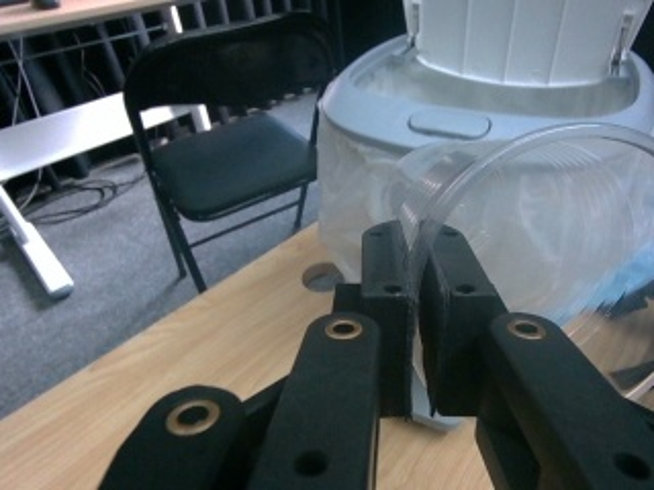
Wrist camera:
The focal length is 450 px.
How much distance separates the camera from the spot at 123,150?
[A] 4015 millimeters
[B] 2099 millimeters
B
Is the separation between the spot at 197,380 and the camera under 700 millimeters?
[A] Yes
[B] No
A
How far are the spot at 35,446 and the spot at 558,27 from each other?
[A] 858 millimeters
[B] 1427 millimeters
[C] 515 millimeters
C
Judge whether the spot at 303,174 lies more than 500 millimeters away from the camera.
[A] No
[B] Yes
B
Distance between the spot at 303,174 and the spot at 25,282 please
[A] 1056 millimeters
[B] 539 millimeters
A
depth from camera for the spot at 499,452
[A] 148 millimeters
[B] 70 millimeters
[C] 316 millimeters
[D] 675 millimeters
B
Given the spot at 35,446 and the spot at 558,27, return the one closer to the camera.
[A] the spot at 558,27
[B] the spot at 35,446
A
